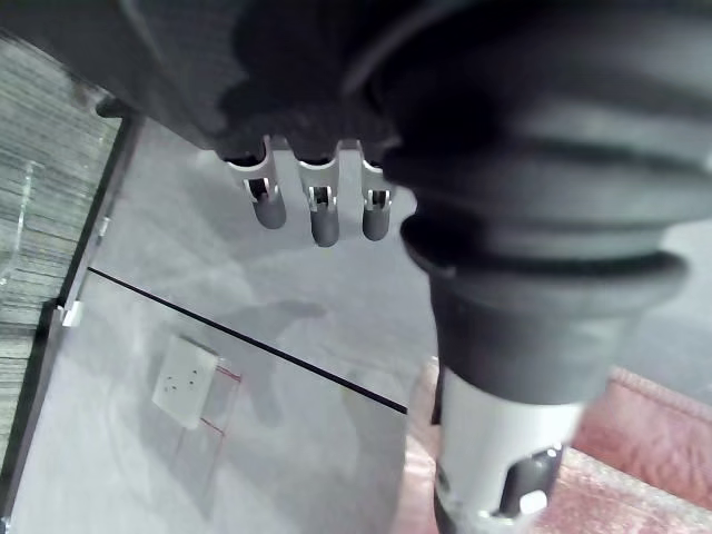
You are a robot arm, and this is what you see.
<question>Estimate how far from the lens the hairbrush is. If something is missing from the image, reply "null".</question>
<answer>null</answer>
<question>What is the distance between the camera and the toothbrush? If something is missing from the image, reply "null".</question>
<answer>null</answer>
